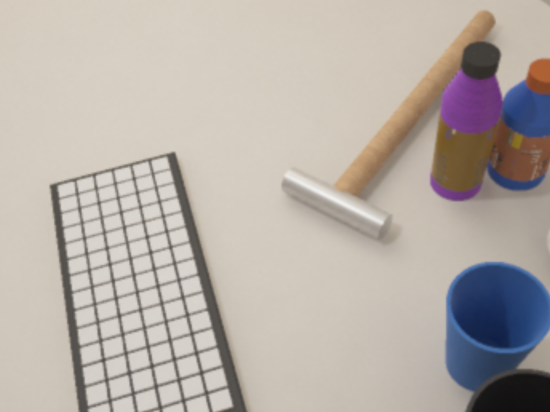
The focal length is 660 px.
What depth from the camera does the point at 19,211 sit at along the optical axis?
0.680 m

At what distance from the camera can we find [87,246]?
62.6 cm

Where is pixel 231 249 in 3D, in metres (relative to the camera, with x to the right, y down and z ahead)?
(-0.041, 0.043, 0.625)

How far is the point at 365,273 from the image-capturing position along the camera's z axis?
23.38 inches

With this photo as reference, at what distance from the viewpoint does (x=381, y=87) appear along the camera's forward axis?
743 mm

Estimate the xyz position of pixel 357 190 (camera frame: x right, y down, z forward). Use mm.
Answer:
(80, -14, 633)

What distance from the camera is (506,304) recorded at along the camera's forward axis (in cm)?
49.9

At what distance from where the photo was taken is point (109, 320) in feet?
1.882

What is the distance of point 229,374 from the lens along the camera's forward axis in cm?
53.0

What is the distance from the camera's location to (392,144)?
0.662 meters

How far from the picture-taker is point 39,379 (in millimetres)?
560
